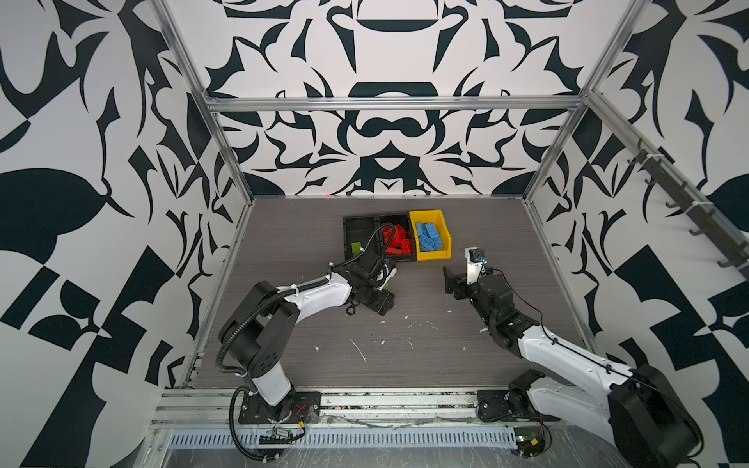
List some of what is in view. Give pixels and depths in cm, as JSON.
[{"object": "blue lego", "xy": [430, 240], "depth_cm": 104.7}, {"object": "aluminium front rail", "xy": [175, 409], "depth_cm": 76.5}, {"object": "yellow bin", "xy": [433, 239], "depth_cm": 106.0}, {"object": "white cable duct", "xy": [452, 437], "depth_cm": 71.7}]
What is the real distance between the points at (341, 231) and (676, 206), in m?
0.865
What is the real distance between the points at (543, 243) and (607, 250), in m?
0.281
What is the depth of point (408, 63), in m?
0.880
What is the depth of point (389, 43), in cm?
83.5
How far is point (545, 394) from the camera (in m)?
0.606
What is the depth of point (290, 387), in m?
0.651
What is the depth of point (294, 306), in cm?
48.4
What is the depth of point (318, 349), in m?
0.853
